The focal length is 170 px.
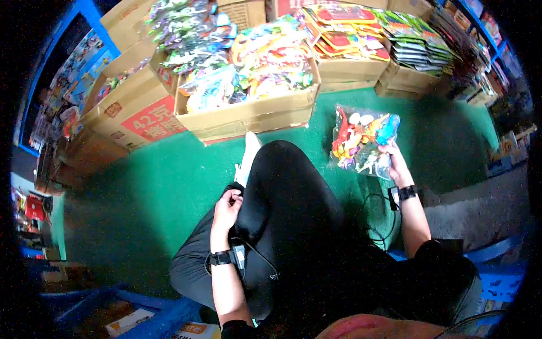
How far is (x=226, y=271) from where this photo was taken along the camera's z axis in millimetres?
367

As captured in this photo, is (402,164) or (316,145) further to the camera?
(316,145)

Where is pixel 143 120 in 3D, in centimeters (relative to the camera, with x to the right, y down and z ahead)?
(-57.0, -23.0, 55.3)

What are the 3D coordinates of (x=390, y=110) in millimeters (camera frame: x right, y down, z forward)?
(629, -353, 763)

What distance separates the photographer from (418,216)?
34.8 centimetres

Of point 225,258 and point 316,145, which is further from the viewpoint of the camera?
point 316,145

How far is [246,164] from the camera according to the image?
630mm

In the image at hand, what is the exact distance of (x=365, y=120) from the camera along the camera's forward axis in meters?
0.510

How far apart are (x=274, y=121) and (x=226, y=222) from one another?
0.409 m

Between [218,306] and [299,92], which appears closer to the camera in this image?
[218,306]

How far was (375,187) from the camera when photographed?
0.664 metres

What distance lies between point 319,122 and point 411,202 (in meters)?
0.515

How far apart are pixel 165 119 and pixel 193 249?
1.807ft

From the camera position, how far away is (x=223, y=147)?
725 millimetres

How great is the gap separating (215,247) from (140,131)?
2.155 feet

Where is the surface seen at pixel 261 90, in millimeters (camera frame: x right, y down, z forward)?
(-60, -331, 623)

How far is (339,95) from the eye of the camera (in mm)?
766

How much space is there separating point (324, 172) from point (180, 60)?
0.700 meters

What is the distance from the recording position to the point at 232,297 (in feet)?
1.111

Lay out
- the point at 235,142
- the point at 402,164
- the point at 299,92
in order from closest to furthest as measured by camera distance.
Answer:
the point at 402,164 → the point at 299,92 → the point at 235,142

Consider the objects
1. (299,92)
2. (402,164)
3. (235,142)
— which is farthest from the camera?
(235,142)

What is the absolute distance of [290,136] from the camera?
0.728m

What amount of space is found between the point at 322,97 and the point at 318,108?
3.01 inches
